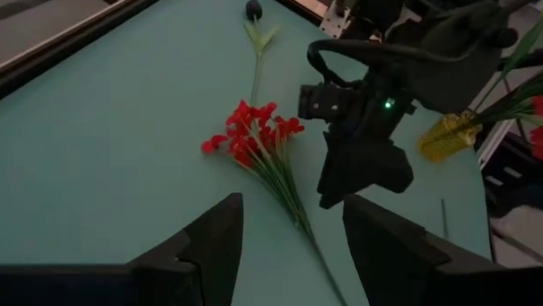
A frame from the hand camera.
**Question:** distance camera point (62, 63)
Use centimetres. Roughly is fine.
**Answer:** 39cm

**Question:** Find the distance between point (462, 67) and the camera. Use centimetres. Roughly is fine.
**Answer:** 21cm

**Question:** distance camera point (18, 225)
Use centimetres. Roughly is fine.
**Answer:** 28cm

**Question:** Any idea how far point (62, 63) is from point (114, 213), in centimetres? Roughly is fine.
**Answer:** 23cm

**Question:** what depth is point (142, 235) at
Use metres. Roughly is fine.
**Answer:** 0.31m

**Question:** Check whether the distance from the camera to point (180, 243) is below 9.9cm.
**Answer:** yes

